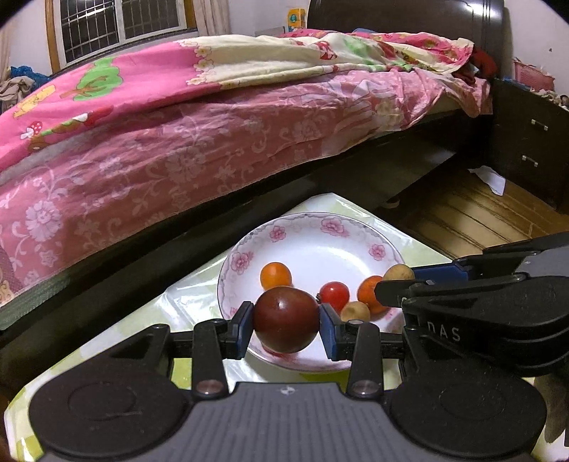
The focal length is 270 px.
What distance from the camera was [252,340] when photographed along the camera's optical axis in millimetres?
210

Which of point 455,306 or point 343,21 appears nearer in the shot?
point 455,306

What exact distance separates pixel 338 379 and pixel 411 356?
6.11 inches

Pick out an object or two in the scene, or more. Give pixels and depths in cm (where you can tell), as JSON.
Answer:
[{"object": "large dark red tomato", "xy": [285, 320], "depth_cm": 13.6}, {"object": "dark cabinet", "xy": [526, 149]}, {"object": "white flowered plate", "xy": [313, 231], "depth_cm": 30.8}]

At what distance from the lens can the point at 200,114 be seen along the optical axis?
25.5 centimetres

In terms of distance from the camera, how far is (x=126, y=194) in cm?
22.3

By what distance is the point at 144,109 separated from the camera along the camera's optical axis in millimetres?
225

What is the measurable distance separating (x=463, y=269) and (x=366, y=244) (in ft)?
0.472

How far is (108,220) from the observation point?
0.219 meters

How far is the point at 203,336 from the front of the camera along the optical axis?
0.091 meters

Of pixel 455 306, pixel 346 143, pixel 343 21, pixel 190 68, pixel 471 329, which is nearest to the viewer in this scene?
pixel 471 329

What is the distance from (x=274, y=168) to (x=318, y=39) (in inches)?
13.61

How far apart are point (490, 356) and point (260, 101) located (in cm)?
32.7

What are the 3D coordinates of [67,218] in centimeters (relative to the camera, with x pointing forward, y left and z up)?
(19.0, 21.2, 2.7)

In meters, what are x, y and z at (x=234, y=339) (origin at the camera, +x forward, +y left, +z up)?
(0.104, 0.022, -0.039)

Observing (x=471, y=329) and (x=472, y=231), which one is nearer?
(x=471, y=329)

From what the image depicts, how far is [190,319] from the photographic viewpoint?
0.254 m

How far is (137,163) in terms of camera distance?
0.734 feet
